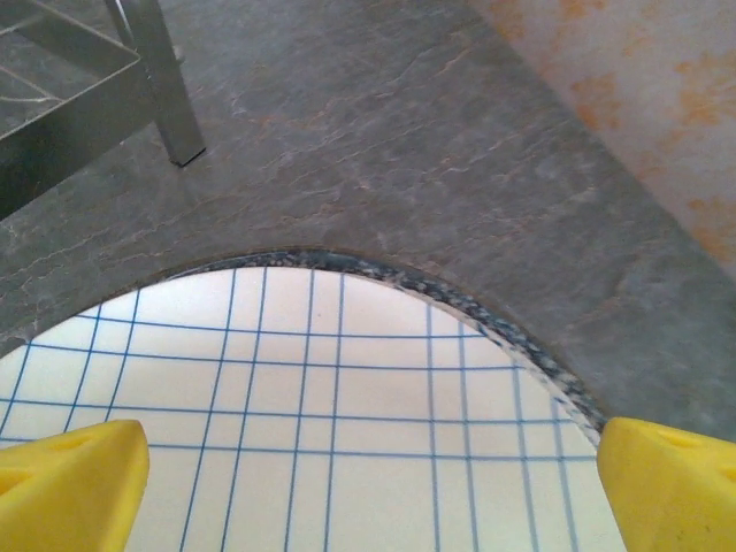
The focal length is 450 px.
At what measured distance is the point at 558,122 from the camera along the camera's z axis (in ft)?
1.018

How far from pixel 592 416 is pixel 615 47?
11.91 inches

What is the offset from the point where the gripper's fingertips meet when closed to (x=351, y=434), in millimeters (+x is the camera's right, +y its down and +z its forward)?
(-8, 26, 77)

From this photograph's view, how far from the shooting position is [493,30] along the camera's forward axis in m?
0.371

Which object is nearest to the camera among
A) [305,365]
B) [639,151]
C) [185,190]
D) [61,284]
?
[305,365]

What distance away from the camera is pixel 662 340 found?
0.221 meters

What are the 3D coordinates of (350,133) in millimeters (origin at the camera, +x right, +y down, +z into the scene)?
(-14, -88, 287)

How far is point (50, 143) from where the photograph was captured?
7.02 inches

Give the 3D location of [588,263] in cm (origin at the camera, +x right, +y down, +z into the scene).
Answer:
(11.8, -0.5, 24.4)

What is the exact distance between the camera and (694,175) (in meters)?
0.314

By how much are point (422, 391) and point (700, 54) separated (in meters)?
0.291

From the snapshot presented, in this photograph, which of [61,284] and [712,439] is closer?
[712,439]

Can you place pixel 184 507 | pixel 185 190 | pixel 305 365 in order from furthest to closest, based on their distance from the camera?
pixel 185 190, pixel 305 365, pixel 184 507

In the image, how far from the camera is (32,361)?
0.548 feet

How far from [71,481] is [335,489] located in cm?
10.5

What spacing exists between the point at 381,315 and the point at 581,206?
0.153m

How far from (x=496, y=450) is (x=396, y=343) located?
0.056m

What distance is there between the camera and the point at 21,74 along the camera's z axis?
0.940 feet

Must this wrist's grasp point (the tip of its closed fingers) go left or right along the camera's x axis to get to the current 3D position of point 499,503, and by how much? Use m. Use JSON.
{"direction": "right", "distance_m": 0.046}

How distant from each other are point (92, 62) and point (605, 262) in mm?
290

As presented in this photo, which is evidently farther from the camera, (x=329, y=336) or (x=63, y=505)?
(x=329, y=336)

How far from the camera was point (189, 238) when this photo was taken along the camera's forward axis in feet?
0.767

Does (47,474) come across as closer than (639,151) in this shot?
Yes

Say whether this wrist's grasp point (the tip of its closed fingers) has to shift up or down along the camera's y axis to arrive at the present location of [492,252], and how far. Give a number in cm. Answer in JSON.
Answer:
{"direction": "up", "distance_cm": 4.6}

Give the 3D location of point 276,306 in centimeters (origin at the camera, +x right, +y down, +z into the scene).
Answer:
(-4.1, 1.5, 19.4)

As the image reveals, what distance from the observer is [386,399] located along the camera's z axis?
7.04 inches

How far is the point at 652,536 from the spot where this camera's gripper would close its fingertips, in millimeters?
52
